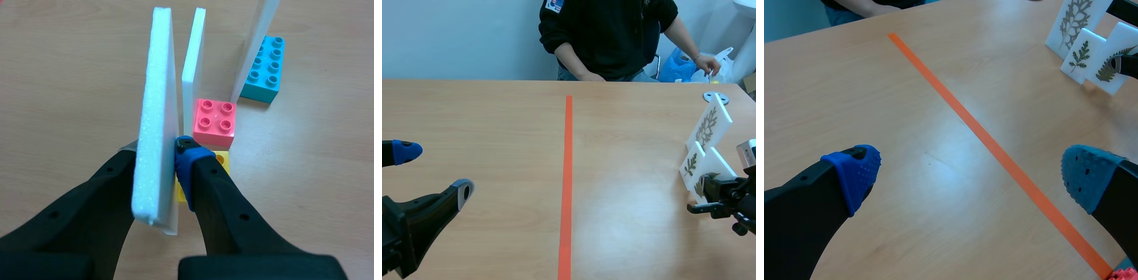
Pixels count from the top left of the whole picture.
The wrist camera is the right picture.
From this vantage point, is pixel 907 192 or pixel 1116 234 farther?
pixel 907 192

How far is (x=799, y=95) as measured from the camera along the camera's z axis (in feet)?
1.334

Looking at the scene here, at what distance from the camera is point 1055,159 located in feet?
1.167

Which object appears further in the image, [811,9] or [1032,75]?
[811,9]

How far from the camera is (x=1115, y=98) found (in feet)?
1.457

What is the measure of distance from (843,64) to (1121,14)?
2.749ft

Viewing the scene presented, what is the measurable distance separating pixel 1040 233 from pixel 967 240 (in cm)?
9.5

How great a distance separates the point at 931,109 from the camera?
40.3cm

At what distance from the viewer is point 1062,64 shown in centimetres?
47.9

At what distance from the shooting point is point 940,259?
268 mm

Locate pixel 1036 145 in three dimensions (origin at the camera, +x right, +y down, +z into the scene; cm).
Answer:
(13.4, 0.1, 36.9)

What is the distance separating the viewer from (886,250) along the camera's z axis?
0.890ft

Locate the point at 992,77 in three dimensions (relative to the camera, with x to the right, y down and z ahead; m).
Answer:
(0.078, -0.136, 0.461)

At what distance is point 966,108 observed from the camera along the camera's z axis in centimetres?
40.8

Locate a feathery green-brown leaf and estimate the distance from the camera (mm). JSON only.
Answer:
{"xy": [1106, 67], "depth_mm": 403}

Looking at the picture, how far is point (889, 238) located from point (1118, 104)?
0.463 meters

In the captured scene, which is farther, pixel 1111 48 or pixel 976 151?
pixel 1111 48

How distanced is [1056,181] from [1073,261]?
10.6cm
